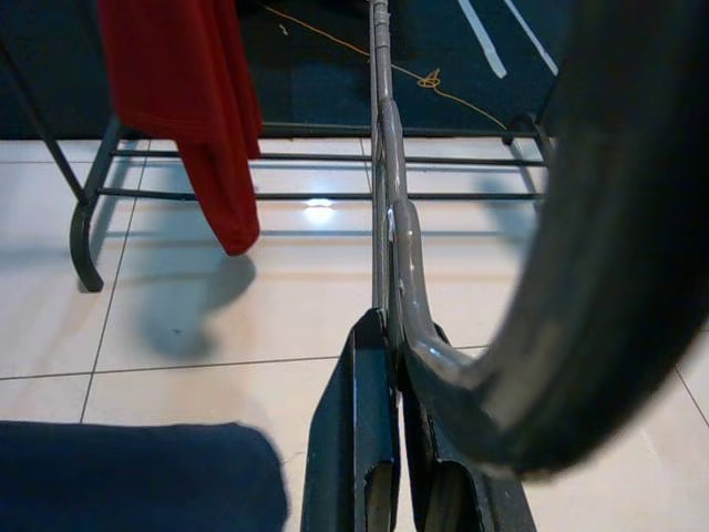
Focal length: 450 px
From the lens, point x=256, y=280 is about 91.0 centimeters away.
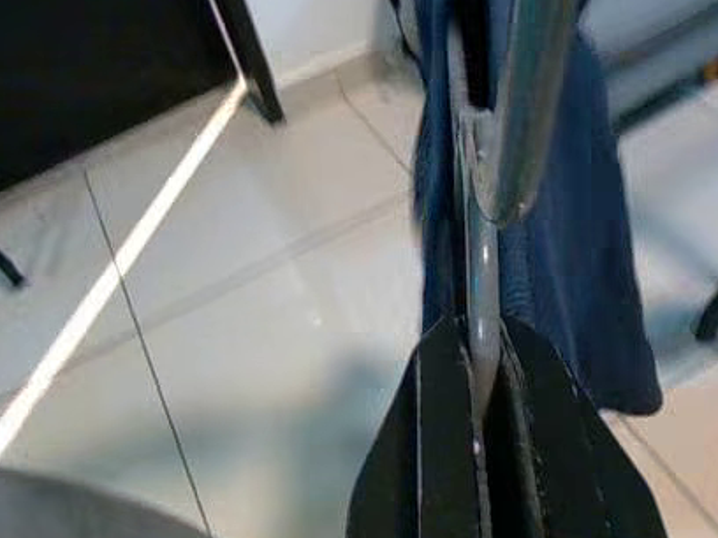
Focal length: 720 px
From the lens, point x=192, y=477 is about 101.2 centimeters away.
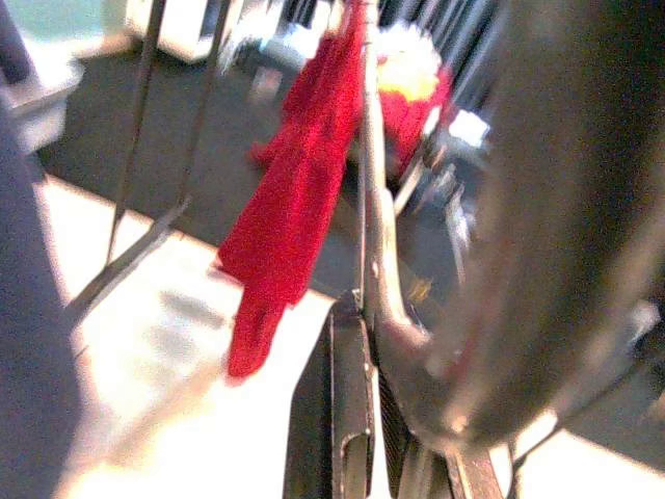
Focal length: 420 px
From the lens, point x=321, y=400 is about 6.9 centimeters away.
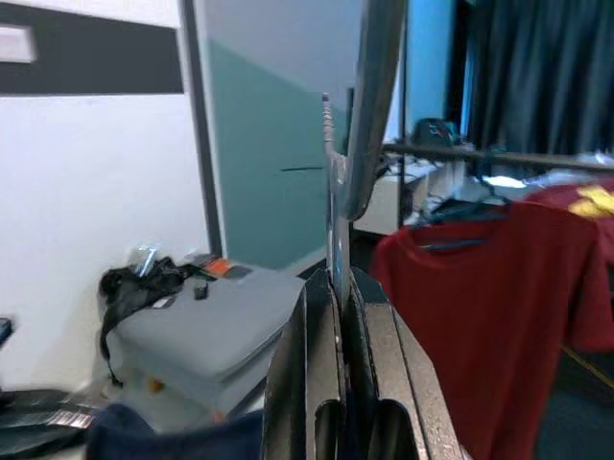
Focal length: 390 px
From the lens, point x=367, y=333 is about 7.7 centimeters away.
